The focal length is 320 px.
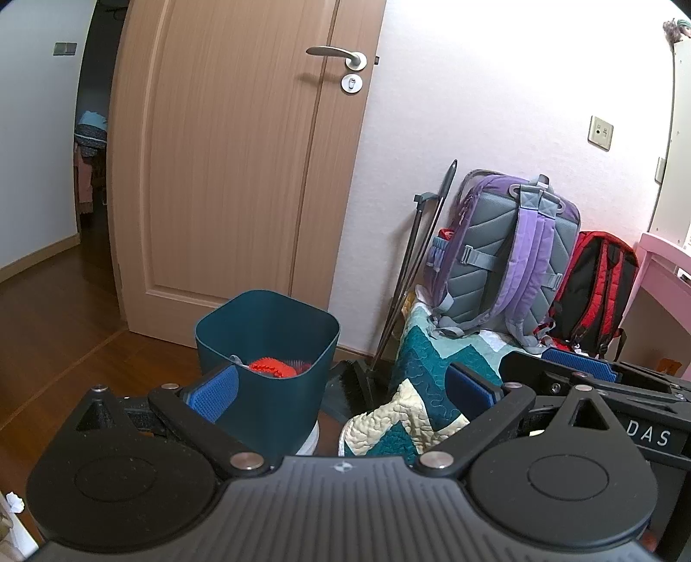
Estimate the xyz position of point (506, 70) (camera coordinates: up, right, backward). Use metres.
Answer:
(0.600, 0.452, -0.658)

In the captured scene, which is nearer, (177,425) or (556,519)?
(556,519)

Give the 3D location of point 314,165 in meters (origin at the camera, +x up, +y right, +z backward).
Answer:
(0.325, -0.074, -0.813)

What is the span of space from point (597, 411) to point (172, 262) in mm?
1091

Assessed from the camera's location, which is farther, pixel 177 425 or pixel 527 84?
pixel 527 84

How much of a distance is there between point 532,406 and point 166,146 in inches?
40.07

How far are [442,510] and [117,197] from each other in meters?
1.148

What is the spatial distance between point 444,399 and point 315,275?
1.749 ft

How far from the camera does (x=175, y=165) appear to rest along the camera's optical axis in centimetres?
81.3

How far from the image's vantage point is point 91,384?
32.14 inches

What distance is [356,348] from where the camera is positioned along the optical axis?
1.162 metres

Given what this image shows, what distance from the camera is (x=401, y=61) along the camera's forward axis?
28.43 inches

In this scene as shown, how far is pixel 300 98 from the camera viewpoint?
73.5 cm

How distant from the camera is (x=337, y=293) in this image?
1.087 metres

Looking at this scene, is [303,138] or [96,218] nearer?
[303,138]

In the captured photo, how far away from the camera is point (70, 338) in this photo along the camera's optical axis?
952 millimetres

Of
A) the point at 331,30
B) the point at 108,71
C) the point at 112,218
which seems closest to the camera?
the point at 331,30

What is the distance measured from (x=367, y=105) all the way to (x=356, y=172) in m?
0.204

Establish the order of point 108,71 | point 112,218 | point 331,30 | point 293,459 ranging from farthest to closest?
point 108,71 > point 112,218 > point 331,30 > point 293,459

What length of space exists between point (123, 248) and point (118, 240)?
0.035 meters

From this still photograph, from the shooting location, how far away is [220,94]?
0.724 metres

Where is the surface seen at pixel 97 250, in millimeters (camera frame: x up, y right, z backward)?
(236, -1542, -1603)

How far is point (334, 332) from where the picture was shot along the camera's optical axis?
614 mm
